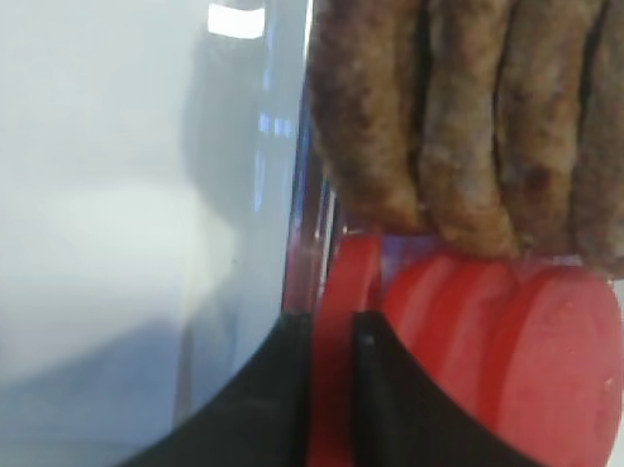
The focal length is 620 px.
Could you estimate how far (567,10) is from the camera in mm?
125

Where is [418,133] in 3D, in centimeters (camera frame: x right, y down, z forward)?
(2.3, -2.1, 13.0)

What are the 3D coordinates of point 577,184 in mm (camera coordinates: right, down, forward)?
(60, -11, 137)

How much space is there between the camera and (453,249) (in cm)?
15.7

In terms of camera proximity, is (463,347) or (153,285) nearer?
(463,347)

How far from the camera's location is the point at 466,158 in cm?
12.8

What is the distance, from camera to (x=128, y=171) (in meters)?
0.173

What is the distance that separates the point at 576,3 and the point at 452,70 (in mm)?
30

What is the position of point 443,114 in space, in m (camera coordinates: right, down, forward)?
(0.027, -0.024, 0.125)

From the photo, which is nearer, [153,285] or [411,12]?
[411,12]

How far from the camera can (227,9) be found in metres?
0.173

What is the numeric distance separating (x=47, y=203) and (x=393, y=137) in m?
0.099

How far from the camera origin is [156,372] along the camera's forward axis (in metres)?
0.180

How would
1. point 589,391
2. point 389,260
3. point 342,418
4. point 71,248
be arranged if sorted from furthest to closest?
1. point 589,391
2. point 71,248
3. point 389,260
4. point 342,418

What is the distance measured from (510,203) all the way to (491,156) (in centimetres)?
1.5

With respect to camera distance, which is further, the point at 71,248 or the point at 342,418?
the point at 71,248

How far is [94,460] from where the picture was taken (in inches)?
7.02

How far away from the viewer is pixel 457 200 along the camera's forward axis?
0.134 m

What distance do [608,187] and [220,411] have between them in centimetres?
10.0

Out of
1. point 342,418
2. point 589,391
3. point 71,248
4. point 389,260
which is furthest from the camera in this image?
point 589,391

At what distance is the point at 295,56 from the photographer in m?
0.178

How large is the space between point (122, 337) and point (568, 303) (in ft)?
0.428
